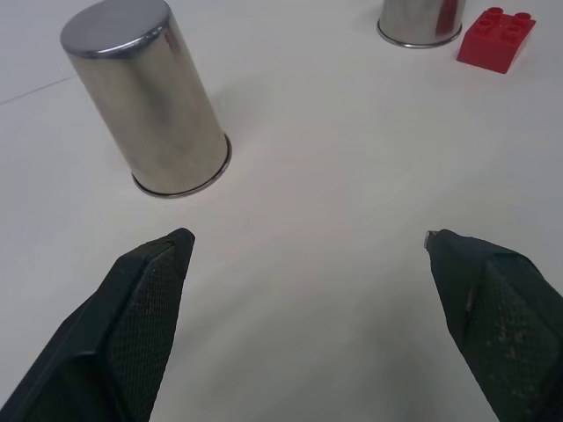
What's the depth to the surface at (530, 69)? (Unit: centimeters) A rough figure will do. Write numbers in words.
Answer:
Twenty-one centimetres
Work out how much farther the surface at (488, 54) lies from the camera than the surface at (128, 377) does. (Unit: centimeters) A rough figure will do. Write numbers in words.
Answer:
Fifteen centimetres
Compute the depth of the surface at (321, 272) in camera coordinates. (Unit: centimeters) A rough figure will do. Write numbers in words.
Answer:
Fourteen centimetres
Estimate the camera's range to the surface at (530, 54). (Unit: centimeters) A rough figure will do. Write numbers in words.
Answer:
Twenty-two centimetres
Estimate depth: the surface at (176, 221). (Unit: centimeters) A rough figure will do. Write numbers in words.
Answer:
Eighteen centimetres
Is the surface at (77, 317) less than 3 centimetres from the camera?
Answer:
No
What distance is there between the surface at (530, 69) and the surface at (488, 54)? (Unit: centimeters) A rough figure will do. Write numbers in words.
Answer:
Three centimetres
